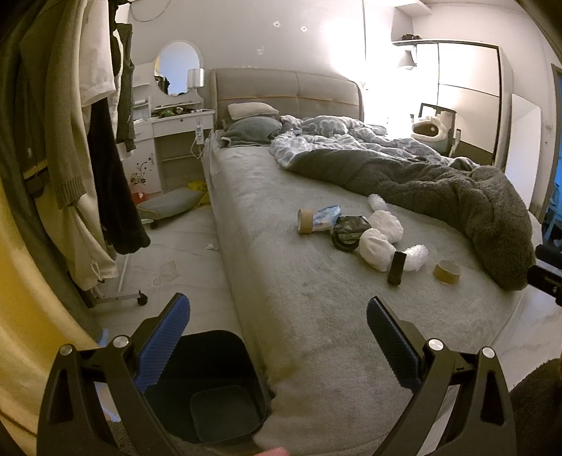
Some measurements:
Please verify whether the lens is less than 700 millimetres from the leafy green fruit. This photo doesn't show any leafy green fruit.
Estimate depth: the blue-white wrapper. Estimated at 385 millimetres.
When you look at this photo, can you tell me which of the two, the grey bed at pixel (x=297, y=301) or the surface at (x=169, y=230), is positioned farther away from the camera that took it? The surface at (x=169, y=230) is the more distant one.
